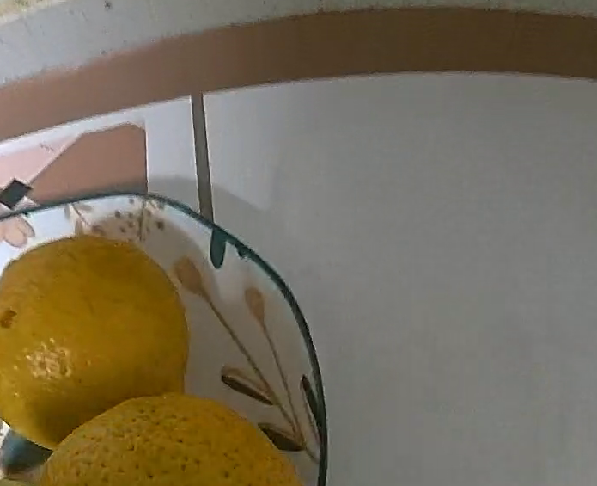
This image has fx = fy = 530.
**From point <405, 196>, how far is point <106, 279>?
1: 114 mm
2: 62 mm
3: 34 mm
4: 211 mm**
1

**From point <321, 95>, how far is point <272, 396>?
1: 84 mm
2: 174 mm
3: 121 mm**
3

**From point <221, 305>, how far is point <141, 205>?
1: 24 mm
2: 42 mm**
2

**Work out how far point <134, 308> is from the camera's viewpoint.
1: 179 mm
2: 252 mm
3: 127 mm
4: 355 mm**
3

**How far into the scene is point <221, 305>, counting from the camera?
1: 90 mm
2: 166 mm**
2

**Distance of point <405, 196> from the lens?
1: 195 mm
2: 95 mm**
1

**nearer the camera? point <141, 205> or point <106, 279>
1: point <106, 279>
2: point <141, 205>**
1

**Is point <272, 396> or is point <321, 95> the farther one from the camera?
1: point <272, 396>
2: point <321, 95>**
2

